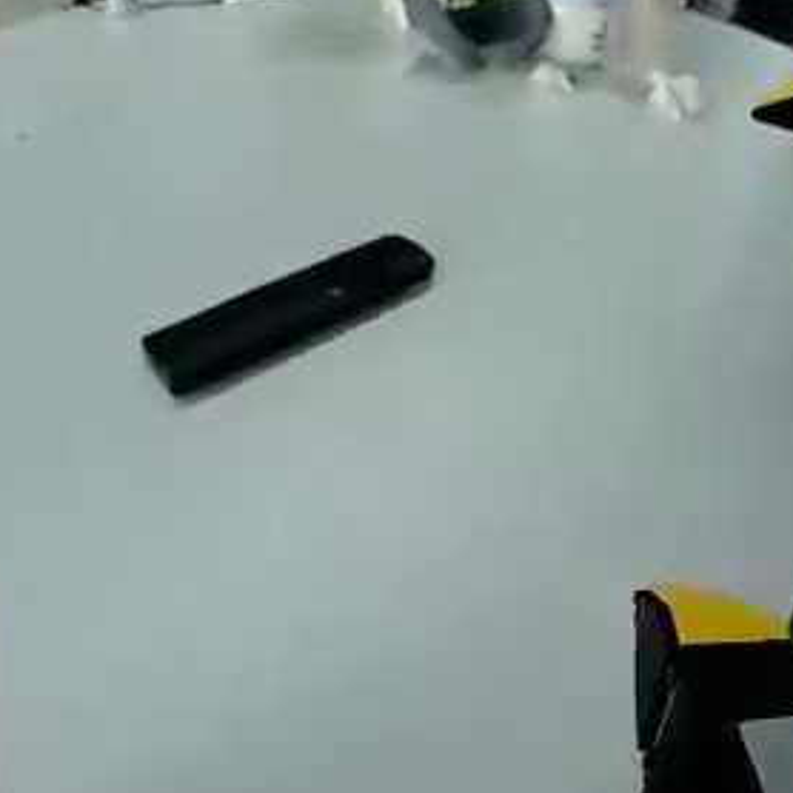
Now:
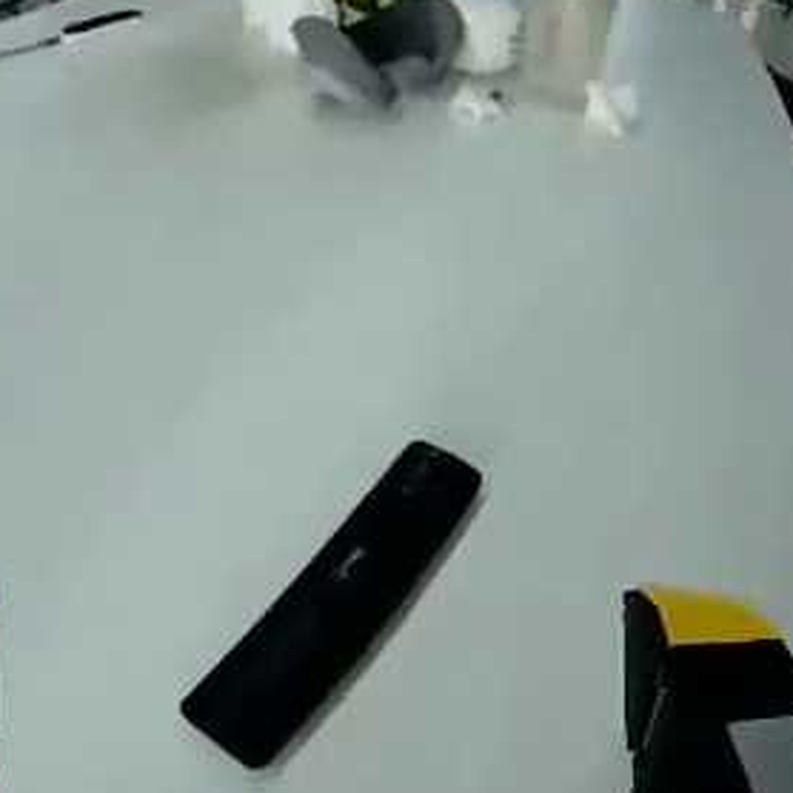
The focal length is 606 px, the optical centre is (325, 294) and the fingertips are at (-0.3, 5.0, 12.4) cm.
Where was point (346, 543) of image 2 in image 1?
[330, 278]
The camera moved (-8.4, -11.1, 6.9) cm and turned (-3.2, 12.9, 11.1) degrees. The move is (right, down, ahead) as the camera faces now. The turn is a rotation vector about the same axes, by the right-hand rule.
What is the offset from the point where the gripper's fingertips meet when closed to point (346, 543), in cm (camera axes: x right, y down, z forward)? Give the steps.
Same point in image 1: (330, 278)
Lens distortion: small
With the camera's turn undone = (330, 278) rotated by (3.2, -12.9, -11.1) degrees = (185, 256)
Disparity in y = 256 - 543 = -287 px
Pixels from centre = 256 - 294 = -38 px
Depth = (focal length · move down - pixels from centre · move ahead) / disparity = (606 · (-11.1) - (-38) · 6.9) / (-287) = (-6726.6 - (-262.2)) / (-287) = -6464.4 / (-287) = 22.5 cm
Right of the camera ≈ 0.8 cm
Down from the camera ≈ 9.8 cm
From the fingertips = (right, down, depth) - fingertips = (0.8, 9.8, 22.5) - (-0.3, 5.0, 12.4) = (1.1, 4.8, 10.1) cm
Between the fingers? no
